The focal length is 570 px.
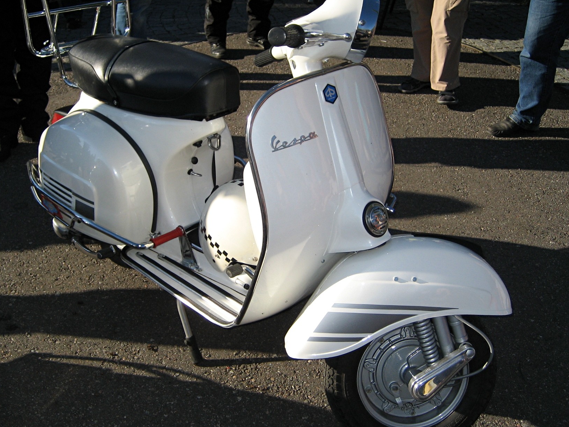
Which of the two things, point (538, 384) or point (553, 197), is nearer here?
point (538, 384)

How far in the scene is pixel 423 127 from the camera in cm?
419

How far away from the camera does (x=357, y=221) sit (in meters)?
1.87

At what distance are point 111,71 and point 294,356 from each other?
4.45ft

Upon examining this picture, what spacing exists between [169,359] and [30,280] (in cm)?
91

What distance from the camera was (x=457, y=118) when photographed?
4322mm

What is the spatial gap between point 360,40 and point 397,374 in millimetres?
1142

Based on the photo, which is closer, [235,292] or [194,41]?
[235,292]

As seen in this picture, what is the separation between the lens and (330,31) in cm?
186

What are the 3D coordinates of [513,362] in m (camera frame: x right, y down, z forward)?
(0.95, 0.62, 2.37)

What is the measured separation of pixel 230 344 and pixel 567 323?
151 cm

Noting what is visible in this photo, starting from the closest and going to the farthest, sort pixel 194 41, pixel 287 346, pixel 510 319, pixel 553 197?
pixel 287 346 < pixel 510 319 < pixel 553 197 < pixel 194 41

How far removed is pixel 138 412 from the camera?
7.04ft

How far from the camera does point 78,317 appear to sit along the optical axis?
2579mm

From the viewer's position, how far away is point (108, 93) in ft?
7.64

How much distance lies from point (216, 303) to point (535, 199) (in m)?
2.20

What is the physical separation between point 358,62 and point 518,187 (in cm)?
201

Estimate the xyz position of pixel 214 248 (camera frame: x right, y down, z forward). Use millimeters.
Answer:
(-284, 141, 2281)

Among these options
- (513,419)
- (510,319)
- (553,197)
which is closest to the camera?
(513,419)

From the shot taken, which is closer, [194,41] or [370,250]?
[370,250]

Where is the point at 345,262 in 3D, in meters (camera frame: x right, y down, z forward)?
(0.20, 0.16, 1.88)

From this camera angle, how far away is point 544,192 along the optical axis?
11.5 ft

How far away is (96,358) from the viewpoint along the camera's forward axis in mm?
2376
